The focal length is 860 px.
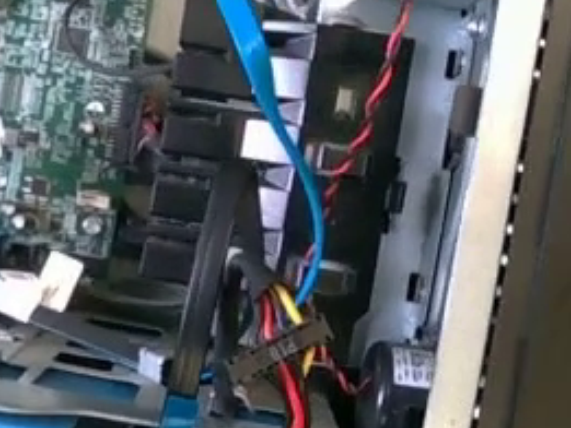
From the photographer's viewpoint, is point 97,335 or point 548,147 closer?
point 548,147

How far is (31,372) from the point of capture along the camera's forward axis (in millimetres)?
251

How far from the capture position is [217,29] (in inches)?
10.66

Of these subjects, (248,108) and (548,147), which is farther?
(248,108)

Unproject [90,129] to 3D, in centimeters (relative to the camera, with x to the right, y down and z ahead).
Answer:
(-7.8, -3.4, 33.7)

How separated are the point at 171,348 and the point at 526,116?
0.14 metres

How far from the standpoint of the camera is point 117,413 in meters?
0.23

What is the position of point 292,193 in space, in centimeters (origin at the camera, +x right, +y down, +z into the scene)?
(0.2, -0.7, 26.8)

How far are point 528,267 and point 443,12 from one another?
0.323 feet

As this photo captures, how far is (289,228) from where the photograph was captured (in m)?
0.27

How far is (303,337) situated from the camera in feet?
0.60

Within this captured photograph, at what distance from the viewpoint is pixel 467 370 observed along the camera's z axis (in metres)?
0.20

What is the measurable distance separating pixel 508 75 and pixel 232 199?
0.231 feet

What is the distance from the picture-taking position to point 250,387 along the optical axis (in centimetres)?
25.8

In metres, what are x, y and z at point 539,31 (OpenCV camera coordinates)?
(0.057, -0.042, 0.201)

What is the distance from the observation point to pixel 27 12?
13.37 inches

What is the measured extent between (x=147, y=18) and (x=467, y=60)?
0.14 meters

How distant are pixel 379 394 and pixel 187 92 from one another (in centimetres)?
11.2

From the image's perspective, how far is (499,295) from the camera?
205 millimetres

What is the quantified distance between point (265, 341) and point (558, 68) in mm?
91
